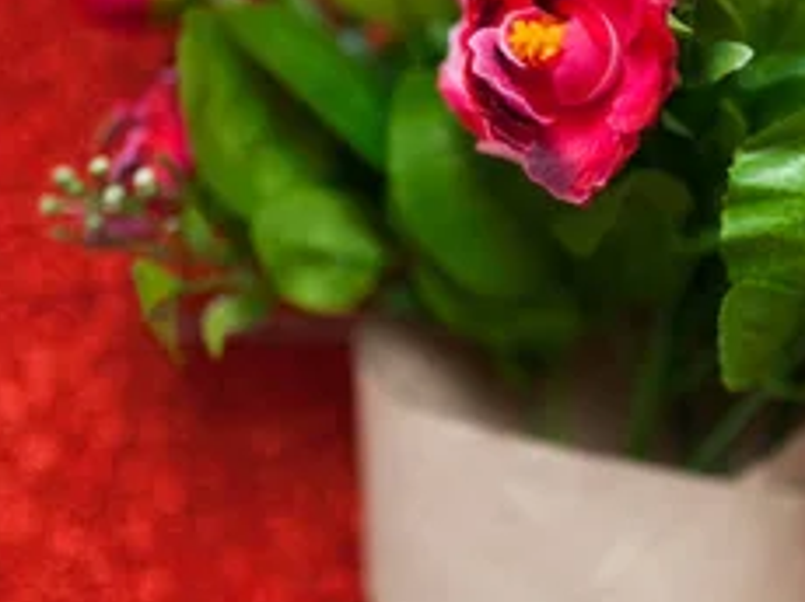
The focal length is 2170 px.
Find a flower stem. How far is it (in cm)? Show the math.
Location: (652, 383)
Edges: (638, 456), (673, 299)
Size in the image = √((673 - 638)² + (456 - 299)²) = 161 px
Physical size ≈ 3.4 cm
Distance = focal length × physical size / size in the image = 2170 × 3.4 / 161 = 45.8 cm
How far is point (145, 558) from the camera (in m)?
0.526
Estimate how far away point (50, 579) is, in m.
0.524
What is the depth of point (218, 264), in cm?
44.9
